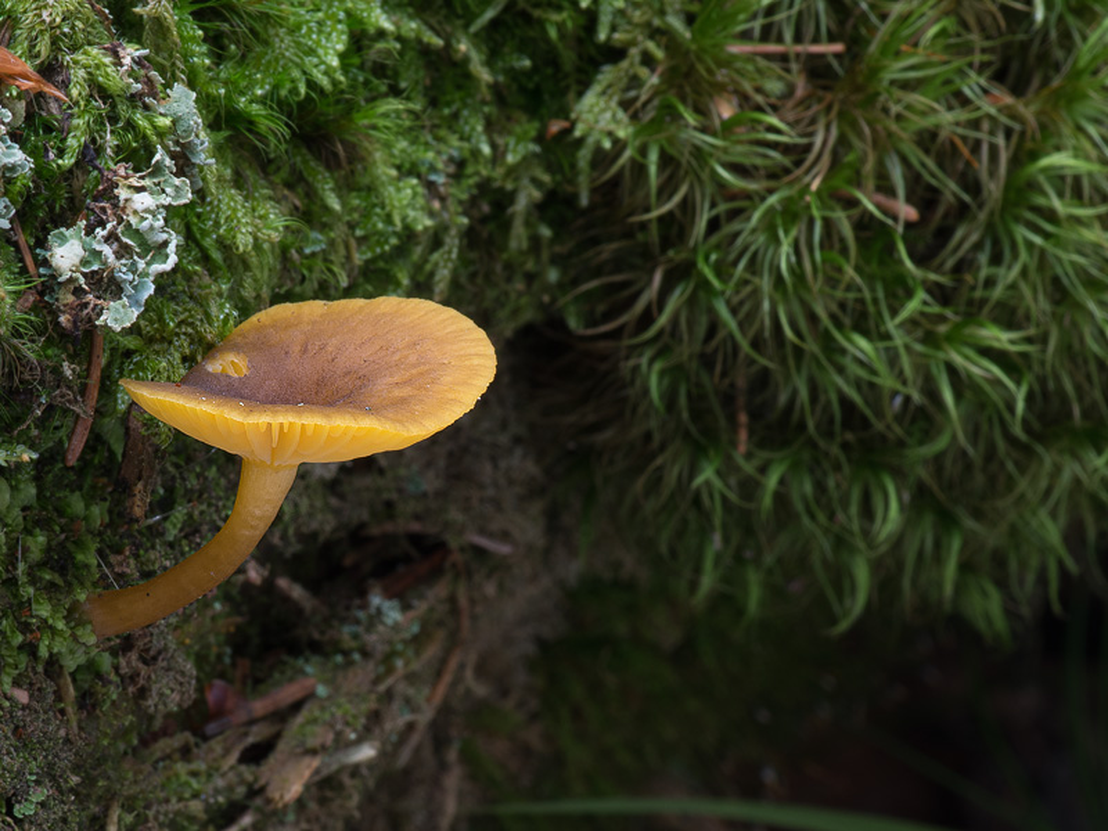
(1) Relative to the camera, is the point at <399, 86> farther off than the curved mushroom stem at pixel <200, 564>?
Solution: yes
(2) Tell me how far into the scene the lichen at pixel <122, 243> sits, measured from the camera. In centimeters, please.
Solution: approx. 11.6 centimetres
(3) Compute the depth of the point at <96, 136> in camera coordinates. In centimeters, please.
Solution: approx. 11.7 centimetres
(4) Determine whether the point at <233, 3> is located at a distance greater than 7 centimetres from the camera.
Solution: yes
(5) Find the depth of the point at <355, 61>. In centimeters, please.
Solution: approx. 13.3 centimetres
